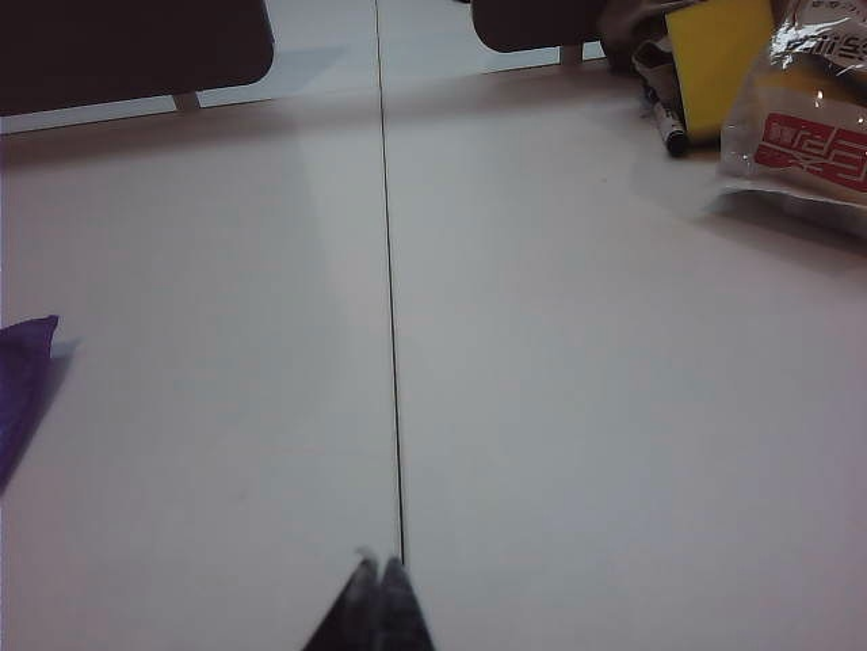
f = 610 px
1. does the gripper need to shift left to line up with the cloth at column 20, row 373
yep
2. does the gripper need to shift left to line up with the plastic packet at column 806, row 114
nope
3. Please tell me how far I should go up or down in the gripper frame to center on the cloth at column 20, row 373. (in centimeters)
10.4 down
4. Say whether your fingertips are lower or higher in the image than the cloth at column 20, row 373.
lower
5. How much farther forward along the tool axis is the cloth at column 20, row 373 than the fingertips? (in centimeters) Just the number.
18.8
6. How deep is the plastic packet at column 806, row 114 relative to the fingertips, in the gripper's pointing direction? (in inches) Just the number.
11.4
